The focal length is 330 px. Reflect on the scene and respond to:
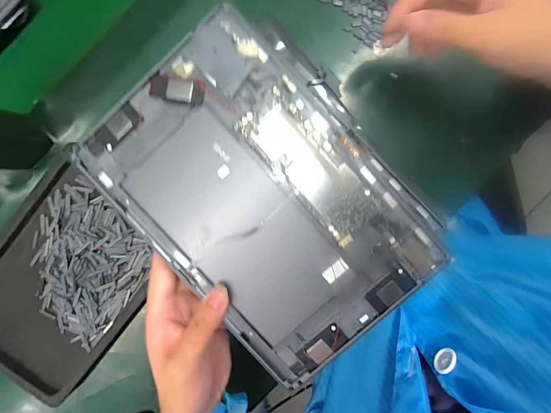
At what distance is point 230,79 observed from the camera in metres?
0.239

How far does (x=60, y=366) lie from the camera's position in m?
0.407

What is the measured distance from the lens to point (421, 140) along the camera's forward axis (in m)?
0.408

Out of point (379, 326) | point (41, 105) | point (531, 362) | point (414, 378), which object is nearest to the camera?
point (531, 362)

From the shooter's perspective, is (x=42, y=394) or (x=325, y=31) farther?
(x=42, y=394)

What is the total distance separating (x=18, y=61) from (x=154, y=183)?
0.239 m

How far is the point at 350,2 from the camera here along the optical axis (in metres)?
0.321

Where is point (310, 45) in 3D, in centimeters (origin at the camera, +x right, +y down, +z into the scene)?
(3.7, -16.7, 32.9)

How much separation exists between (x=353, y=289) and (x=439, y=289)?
0.099 meters

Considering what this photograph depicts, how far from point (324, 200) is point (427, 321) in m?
0.150

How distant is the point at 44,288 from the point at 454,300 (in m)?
0.410

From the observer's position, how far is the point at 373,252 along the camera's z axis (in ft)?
0.822

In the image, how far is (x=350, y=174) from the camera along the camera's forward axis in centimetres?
24.3

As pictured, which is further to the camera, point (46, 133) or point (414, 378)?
point (46, 133)

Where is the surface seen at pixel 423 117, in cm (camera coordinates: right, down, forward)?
(18.8, -11.4, 39.8)

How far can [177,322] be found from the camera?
25.8cm

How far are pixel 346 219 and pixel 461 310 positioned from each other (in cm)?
13.0

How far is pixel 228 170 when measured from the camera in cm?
25.6

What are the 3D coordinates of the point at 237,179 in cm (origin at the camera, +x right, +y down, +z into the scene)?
(-2.9, -2.1, 25.6)

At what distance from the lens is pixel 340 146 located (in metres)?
0.241

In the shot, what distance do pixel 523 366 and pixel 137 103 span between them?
324mm

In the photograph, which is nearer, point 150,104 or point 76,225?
point 150,104

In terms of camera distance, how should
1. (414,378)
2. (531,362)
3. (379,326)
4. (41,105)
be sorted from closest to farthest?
(531,362), (414,378), (379,326), (41,105)
